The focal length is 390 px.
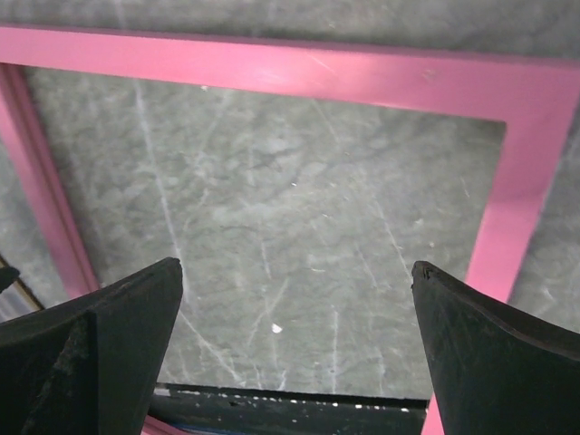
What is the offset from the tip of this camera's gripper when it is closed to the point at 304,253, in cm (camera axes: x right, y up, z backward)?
(0.8, -0.5, -10.4)

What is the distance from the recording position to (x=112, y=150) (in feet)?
0.906

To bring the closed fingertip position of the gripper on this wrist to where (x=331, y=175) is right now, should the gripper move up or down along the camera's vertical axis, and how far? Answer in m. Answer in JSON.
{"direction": "up", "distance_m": 0.041}

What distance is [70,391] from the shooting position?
0.082 m

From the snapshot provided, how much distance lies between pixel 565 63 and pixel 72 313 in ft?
0.559

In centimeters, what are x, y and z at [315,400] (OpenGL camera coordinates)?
(2.2, -15.6, -33.4)

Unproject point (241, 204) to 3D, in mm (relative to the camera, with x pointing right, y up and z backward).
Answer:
(-31, 8, -253)

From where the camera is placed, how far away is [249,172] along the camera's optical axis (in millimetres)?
238

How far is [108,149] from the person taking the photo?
277 millimetres

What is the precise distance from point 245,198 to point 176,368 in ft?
0.779

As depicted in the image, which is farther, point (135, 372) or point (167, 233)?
point (167, 233)

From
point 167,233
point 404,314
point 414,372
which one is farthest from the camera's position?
point 167,233

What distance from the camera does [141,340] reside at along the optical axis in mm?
115

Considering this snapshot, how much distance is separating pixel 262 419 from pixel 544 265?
0.982 ft

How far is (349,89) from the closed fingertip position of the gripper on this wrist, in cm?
7.6

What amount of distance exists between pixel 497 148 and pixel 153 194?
0.219 metres

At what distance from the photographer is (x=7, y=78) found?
0.263 meters

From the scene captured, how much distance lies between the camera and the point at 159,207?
0.938 feet

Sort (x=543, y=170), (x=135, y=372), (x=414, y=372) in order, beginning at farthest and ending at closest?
(x=414, y=372) → (x=543, y=170) → (x=135, y=372)

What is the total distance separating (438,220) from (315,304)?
10.9 centimetres

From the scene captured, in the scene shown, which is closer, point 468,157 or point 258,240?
point 468,157

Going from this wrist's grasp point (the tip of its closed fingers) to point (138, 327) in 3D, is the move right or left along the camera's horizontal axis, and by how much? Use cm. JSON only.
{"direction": "left", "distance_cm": 4.5}

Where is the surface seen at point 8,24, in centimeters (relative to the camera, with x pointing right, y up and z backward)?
(-16.4, 11.3, -23.5)

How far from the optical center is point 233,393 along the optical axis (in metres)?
0.382

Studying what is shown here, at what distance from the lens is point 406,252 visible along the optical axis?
0.222 meters

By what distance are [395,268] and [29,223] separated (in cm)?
33.1

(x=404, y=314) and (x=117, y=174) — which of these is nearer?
(x=404, y=314)
